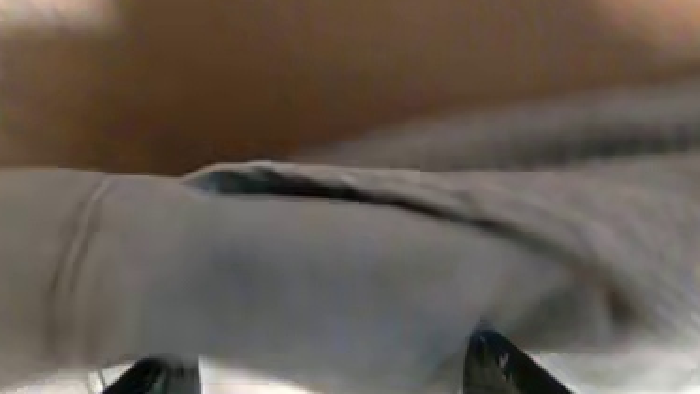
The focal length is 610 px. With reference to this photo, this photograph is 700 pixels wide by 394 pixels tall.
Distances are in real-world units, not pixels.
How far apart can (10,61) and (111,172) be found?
1.13 inches

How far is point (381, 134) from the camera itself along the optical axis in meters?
0.14

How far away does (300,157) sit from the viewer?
0.443 feet

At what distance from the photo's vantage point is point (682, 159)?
170mm

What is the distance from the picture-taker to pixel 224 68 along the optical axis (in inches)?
4.89

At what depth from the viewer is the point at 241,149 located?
0.13m

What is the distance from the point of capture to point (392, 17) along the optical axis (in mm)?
130

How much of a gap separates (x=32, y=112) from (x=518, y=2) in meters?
0.11

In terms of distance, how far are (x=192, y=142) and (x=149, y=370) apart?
0.06 m

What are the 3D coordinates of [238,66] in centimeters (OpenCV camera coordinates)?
(-2.3, -2.7, 12.5)

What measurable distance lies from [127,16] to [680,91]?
0.443 ft

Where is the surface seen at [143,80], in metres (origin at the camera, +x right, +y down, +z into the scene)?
(-0.042, -0.024, 0.120)

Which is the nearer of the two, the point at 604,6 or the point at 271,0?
the point at 271,0

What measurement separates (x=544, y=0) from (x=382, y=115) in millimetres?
46

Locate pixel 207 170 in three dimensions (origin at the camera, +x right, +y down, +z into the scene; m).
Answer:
(-0.030, -0.006, 0.130)

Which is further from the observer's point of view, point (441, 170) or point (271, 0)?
point (441, 170)

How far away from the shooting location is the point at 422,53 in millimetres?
135

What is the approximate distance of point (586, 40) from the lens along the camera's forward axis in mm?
145

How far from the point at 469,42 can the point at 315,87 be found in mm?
37

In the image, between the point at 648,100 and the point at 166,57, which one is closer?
the point at 166,57

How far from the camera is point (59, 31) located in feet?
0.37
